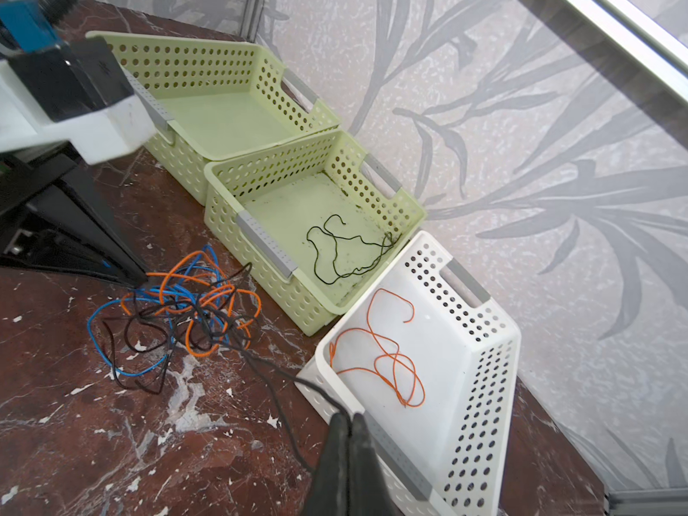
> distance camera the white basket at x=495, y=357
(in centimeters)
About 43.0 centimeters.
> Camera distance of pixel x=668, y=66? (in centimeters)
About 32.1 centimeters.
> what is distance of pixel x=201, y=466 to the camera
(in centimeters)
About 24.2 centimeters.
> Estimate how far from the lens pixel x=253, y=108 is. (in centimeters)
About 55.4 centimeters.
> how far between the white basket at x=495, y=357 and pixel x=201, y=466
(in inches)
About 15.5 inches.
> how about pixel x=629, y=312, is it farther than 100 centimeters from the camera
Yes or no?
No.
